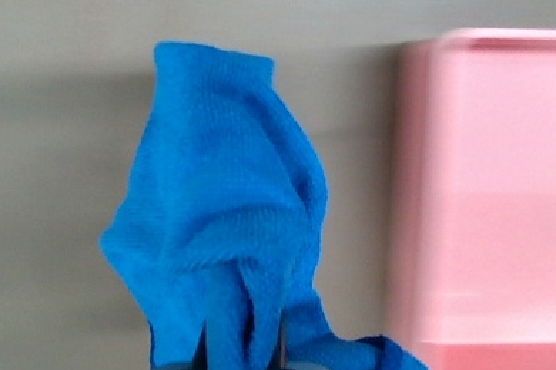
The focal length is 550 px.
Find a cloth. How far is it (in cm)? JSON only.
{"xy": [210, 241], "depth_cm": 13.2}
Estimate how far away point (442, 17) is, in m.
0.340
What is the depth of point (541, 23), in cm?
34.2
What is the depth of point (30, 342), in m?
0.380
